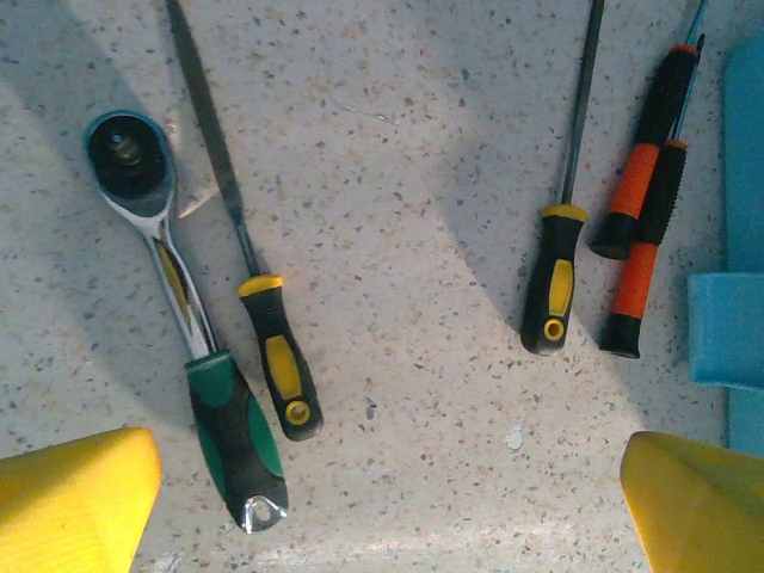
- Is a small leftward camera yaw a good way to centre the green-handled ratchet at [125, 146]?
1: no
2: yes
- 2
- A person stands opposite the camera, facing it. Is 'reach right from the green-handled ratchet' the right advice for getting the yellow-and-black screwdriver at [553, 279]?
1: no
2: yes
- 1
- Is the orange screwdriver at [666, 94] lost if only the right half of the frame is kept?
1: no
2: yes
- 1
- To put the orange screwdriver at [666, 94] dead centre, is aiming the camera a bit more to the right the correct fix?
1: yes
2: no
- 1
